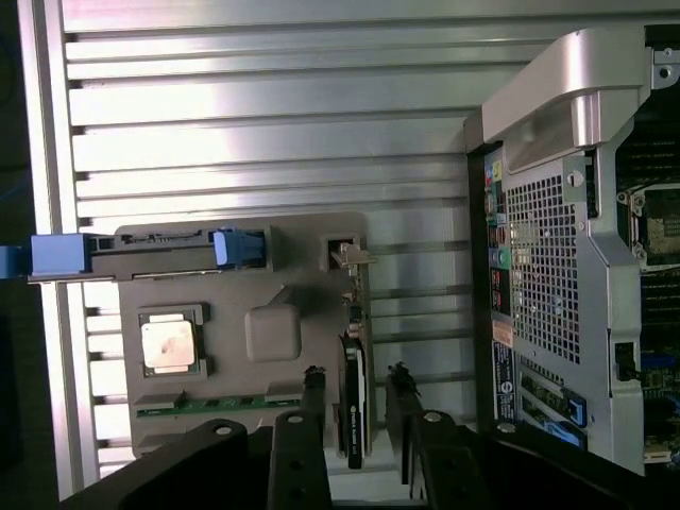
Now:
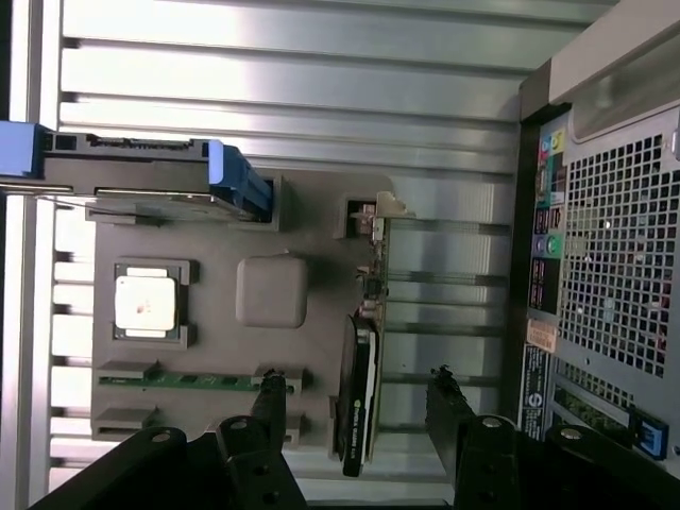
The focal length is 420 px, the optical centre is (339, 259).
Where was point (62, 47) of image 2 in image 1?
[71, 136]
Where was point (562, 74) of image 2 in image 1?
[490, 120]
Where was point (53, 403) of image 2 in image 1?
[98, 436]
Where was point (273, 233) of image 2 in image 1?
[269, 273]
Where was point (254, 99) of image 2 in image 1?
[238, 159]
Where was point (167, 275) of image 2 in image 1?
[183, 318]
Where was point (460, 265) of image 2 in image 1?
[432, 278]
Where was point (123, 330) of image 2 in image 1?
[152, 369]
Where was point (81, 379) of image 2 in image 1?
[119, 414]
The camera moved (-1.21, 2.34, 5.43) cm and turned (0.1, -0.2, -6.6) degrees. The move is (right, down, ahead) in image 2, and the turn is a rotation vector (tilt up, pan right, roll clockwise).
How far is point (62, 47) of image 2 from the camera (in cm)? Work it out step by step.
In image 1: (71, 136)
Lens distortion: small
Without the rotation = (71, 136) rotated by (-0.1, 0.2, 6.6) degrees = (89, 107)
Parallax in y = 107 − 47 = 60 px
Pixels from centre = 107 − 259 = -152 px
Depth = (focal length × move down − pixels from centre × move ahead) ÷ parallax = (420 × 2.34 − (-152) × 5.43) ÷ 60 = (982.8 − (-825.36)) ÷ 60 = 1808.16 ÷ 60 = 30.1 cm
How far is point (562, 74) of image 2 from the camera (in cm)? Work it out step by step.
In image 1: (490, 120)
Lens distortion: small
Without the rotation = (490, 120) rotated by (-0.1, 0.2, 6.6) degrees = (507, 139)
Parallax in y = 139 − 74 = 65 px
Pixels from centre = 139 − 259 = -120 px
Depth = (focal length × move down − pixels from centre × move ahead) ÷ parallax = (420 × 2.34 − (-120) × 5.43) ÷ 65 = (982.8 − (-651.6)) ÷ 65 = 1634.4 ÷ 65 = 25.1 cm
